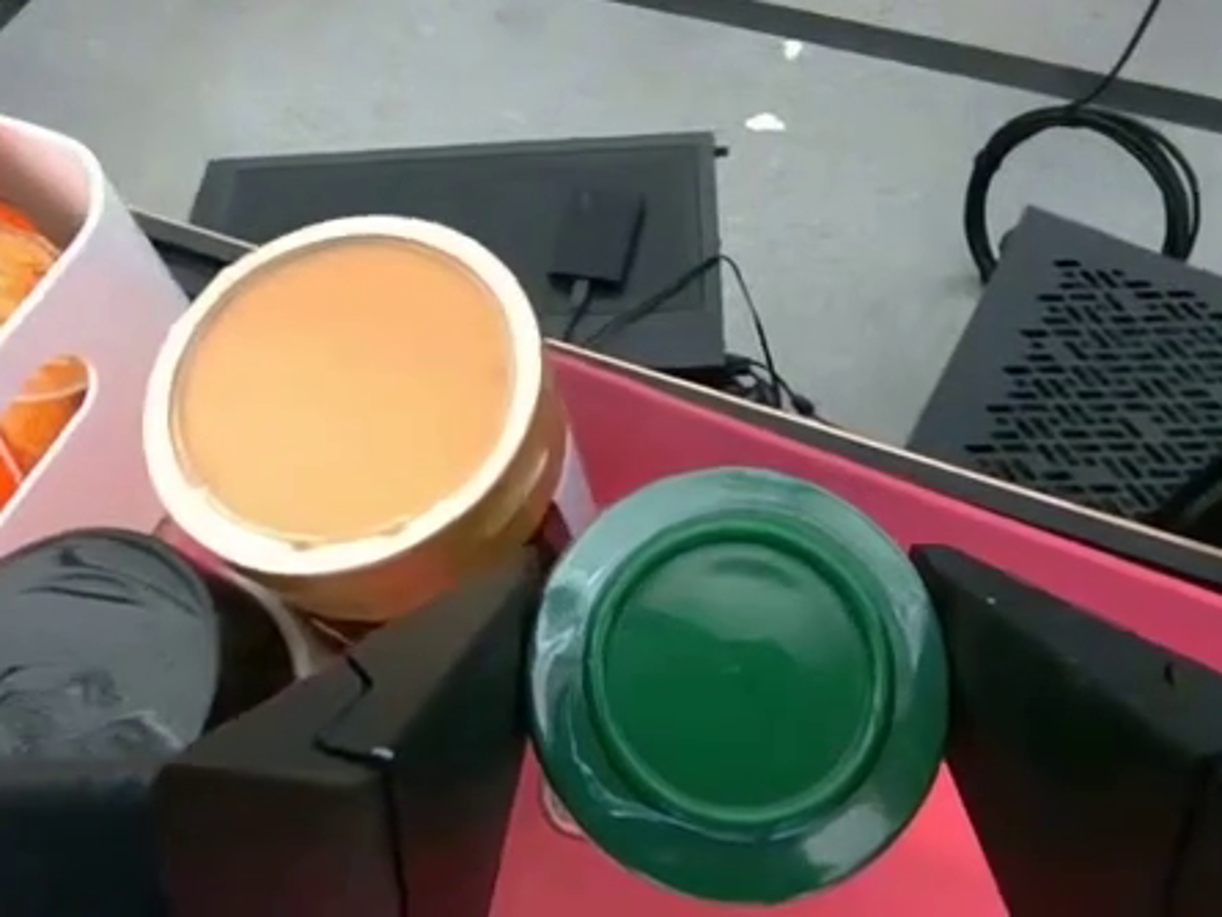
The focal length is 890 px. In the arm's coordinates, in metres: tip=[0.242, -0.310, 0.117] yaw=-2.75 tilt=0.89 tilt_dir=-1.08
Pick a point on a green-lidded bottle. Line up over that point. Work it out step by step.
Green-lidded bottle: at (740, 676)
Spot straight below the gripper: (721, 579)
Gap right in the image ~ 0.001 m
Gap up in the image ~ -0.016 m
Image right, in the arm's axes = (cos(yaw), sin(yaw)) = (cos(-2.75), sin(-2.75)) = (-0.924, -0.382)
Image up, in the arm's axes = (-sin(yaw), cos(yaw)) = (0.382, -0.924)
Move = gap right * image right + gap up * image up = 0.001 * (-0.924, -0.382) + (-0.016) * (0.382, -0.924) = (-0.007, 0.014) m
Goal = tip + move = (0.242, -0.310) + (-0.007, 0.014) = (0.235, -0.296) m
Length of the move = sqrt((-0.007)**2 + 0.014**2) = 0.016 m
Lined up to begin with (within 0.02 m)? 0.016 < 0.02, so yes
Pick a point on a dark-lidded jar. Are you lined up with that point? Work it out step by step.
Dark-lidded jar: at (59, 649)
Spot straight below the gripper: (721, 579)
Gap right in the image ~ -0.084 m
Gap up in the image ~ -0.009 m
Image right, in the arm's axes = (cos(yaw), sin(yaw)) = (cos(-2.75), sin(-2.75)) = (-0.924, -0.382)
Image up, in the arm's axes = (-sin(yaw), cos(yaw)) = (0.382, -0.924)
Move = gap right * image right + gap up * image up = -0.084 * (-0.924, -0.382) + (-0.009) * (0.382, -0.924) = (0.074, 0.040) m
Goal = tip + move = (0.242, -0.310) + (0.074, 0.040) = (0.316, -0.270) m
Length of the move = sqrt(0.074**2 + 0.040**2) = 0.084 m
Lined up (within 0.02 m)? 0.084 >= 0.02, so no
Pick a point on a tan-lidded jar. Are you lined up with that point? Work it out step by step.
Tan-lidded jar: at (352, 418)
Spot straight below the gripper: (721, 579)
Gap right in the image ~ -0.052 m
Gap up in the image ~ 0.025 m
Image right, in the arm's axes = (cos(yaw), sin(yaw)) = (cos(-2.75), sin(-2.75)) = (-0.924, -0.382)
Image up, in the arm's axes = (-sin(yaw), cos(yaw)) = (0.382, -0.924)
Move = gap right * image right + gap up * image up = -0.052 * (-0.924, -0.382) + 0.025 * (0.382, -0.924) = (0.058, -0.003) m
Goal = tip + move = (0.242, -0.310) + (0.058, -0.003) = (0.300, -0.313) m
Length of the move = sqrt(0.058**2 + (-0.003)**2) = 0.058 m
Lined up (within 0.02 m)? 0.058 >= 0.02, so no
